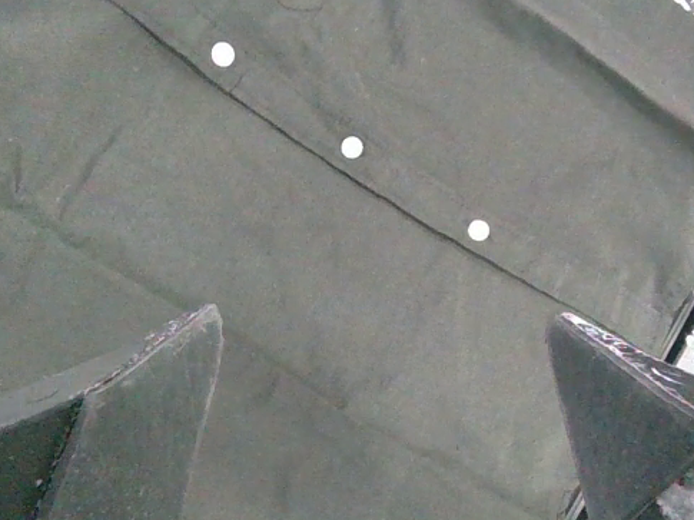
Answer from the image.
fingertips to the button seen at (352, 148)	192 mm
